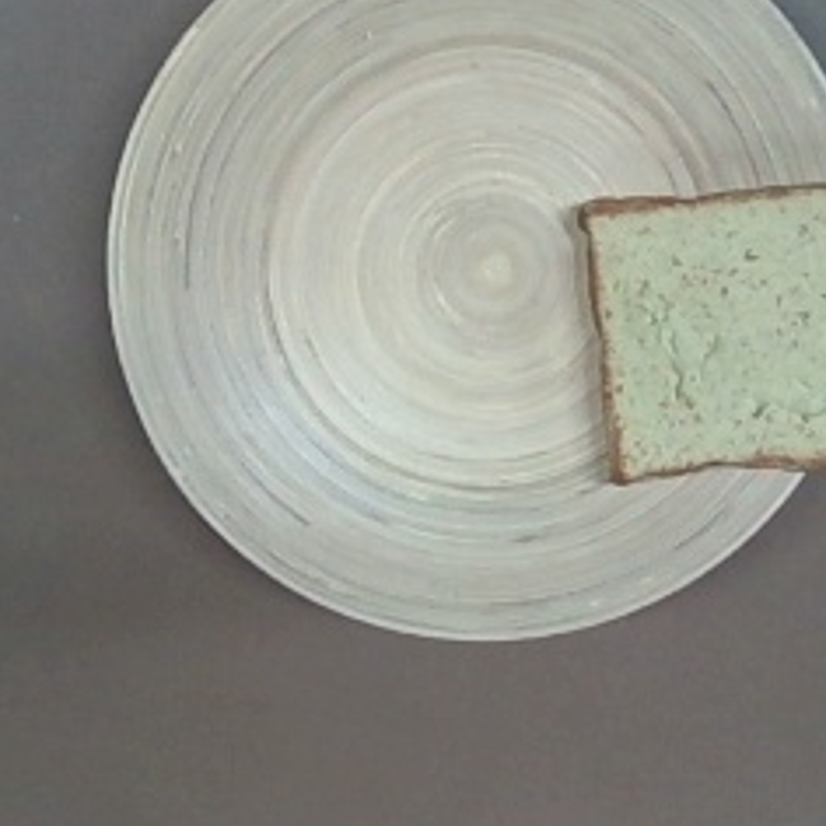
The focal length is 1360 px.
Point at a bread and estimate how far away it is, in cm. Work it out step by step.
Position in the image: (778, 327)
Endpoints: (768, 191), (790, 466)
Apparent size = √((790 - 768)² + (466 - 191)²) = 276 px
Real size ≈ 10.7 cm
Depth = focal length · real size / apparent size = 1360 · 10.7 / 276 = 52.7 cm
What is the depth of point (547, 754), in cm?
61.0
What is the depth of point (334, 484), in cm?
56.7
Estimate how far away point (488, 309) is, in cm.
56.9
